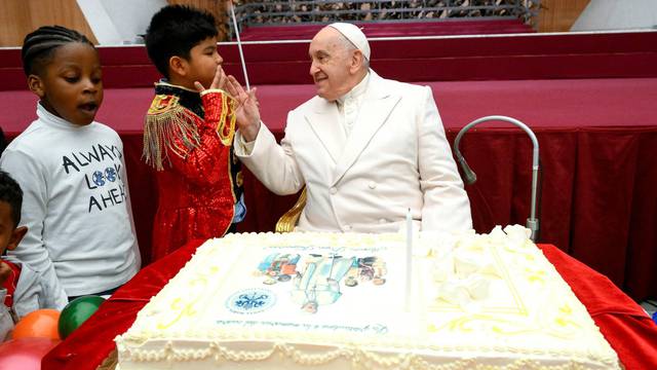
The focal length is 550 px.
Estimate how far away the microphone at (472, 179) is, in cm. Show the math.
Edges: (532, 130), (532, 239)
Physical span parallel to the image plane ≈ 31.9 cm
Span in the image = 239 - 130 = 109 px
Distance from the camera = focal length * physical span / span in the image = 550 * 31.9 / 109 = 161.0 cm
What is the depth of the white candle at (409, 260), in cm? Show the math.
Edges: (409, 209), (408, 311)
Physical span parallel to the image plane ≈ 18.7 cm
Span in the image = sqrt((409 - 408)^2 + (311 - 209)^2) = 102 px
Distance from the camera = focal length * physical span / span in the image = 550 * 18.7 / 102 = 100.8 cm
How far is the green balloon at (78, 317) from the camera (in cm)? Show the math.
Edges: (60, 337), (103, 297)
Physical span parallel to the image plane ≈ 13.8 cm
Span in the image = sqrt((103 - 60)^2 + (337 - 297)^2) = 59 px
Distance from the camera = focal length * physical span / span in the image = 550 * 13.8 / 59 = 128.6 cm
